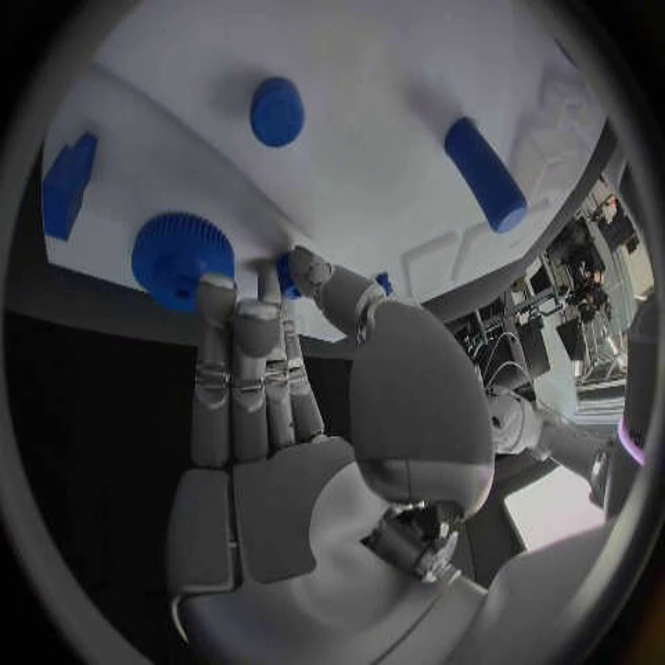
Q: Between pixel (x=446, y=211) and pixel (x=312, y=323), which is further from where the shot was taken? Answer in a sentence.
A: Pixel (x=312, y=323) is farther.
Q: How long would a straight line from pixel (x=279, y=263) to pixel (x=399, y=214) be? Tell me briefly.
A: Just about 3.2 inches.
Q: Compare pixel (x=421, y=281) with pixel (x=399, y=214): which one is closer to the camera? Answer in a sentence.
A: That's pixel (x=399, y=214).
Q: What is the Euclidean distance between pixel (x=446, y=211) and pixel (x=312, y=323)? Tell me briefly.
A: Straight line: 7.4 inches.
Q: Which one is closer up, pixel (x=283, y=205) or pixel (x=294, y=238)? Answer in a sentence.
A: Pretty sure it's pixel (x=283, y=205).
